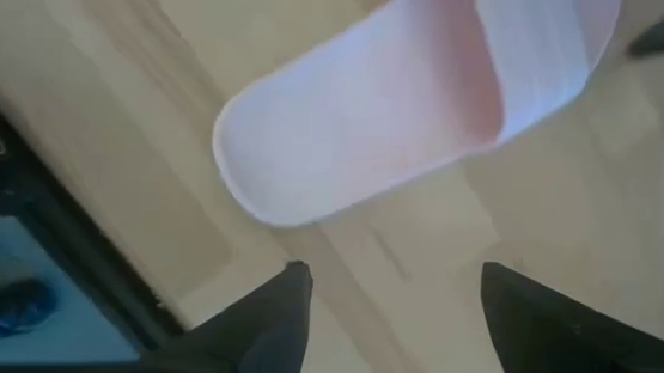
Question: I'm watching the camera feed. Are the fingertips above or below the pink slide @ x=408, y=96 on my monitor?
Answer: below

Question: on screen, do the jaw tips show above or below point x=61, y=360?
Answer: above

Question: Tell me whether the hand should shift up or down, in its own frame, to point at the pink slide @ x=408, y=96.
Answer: up

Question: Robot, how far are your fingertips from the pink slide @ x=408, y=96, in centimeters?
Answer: ~15.9 cm

